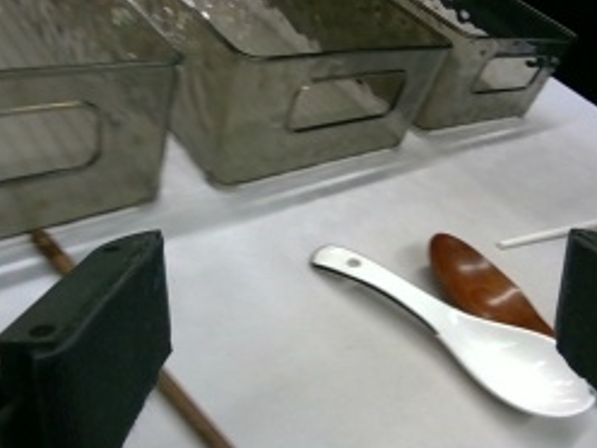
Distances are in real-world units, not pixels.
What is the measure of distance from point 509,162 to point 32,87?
0.33 m

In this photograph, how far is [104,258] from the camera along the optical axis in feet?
0.28

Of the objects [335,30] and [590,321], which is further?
[335,30]

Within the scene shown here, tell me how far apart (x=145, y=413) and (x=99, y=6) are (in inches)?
7.55

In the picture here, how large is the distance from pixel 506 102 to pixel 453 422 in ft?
0.96

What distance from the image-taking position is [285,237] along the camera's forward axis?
263 mm

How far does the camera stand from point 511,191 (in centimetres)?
35.7

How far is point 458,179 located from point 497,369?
16.1 centimetres

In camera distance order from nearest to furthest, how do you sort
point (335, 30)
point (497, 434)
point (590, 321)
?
point (590, 321) < point (497, 434) < point (335, 30)

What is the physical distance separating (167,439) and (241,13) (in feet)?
1.22

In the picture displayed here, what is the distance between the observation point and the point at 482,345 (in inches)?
9.01

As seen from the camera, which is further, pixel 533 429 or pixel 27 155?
pixel 27 155

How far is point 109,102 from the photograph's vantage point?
20.0cm

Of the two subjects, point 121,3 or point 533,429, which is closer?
point 533,429

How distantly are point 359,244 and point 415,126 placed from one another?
0.15 m

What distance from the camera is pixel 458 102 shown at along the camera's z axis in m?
0.37

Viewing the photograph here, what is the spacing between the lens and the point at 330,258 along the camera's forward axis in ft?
0.82

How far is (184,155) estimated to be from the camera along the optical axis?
0.945 ft

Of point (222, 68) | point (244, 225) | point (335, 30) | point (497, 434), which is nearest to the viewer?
point (497, 434)

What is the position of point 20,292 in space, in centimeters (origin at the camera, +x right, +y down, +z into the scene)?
(-10.5, 2.6, 20.2)

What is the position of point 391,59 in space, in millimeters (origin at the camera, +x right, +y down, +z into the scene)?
(51, -90, 281)

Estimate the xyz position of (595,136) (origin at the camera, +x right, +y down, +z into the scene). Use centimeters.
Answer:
(27.8, -8.2, 47.2)

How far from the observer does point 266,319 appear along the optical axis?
0.22 meters
